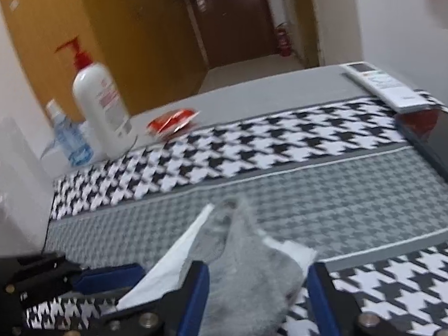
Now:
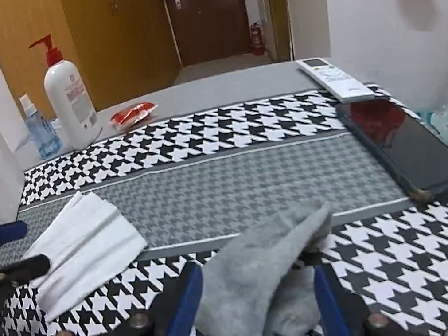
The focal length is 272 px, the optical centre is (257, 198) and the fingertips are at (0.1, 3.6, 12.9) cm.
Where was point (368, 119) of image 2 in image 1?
[428, 131]
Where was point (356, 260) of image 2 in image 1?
[433, 290]
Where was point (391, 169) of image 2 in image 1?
out of view
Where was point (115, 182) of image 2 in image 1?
[159, 198]
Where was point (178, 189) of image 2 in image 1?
[234, 210]
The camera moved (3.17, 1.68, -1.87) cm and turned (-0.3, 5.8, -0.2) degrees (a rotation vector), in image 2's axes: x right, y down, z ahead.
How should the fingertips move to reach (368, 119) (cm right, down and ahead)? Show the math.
Same point in image 1: (428, 131)
Lens distortion: too large to triangulate
Depth by eye ≈ 26.8 cm
Right of the camera ≈ 12.0 cm
Down from the camera ≈ -8.6 cm
Offset = (right, down, depth) - fingertips = (12.0, -8.6, 26.8) - (0.1, 3.6, 12.9) = (11.9, -12.2, 13.9) cm
If I closed now, would that point be between the fingertips? no
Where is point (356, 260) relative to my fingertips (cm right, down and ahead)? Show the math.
Same point in image 1: (433, 290)
Lens distortion: too large to triangulate
Depth by eye ≈ 16.7 cm
Right of the camera ≈ 6.5 cm
Down from the camera ≈ 4.1 cm
Offset = (right, down, depth) - fingertips = (6.5, 4.1, 16.7) - (0.1, 3.6, 12.9) = (6.4, 0.5, 3.8) cm
If I closed now, would that point be between the fingertips? no
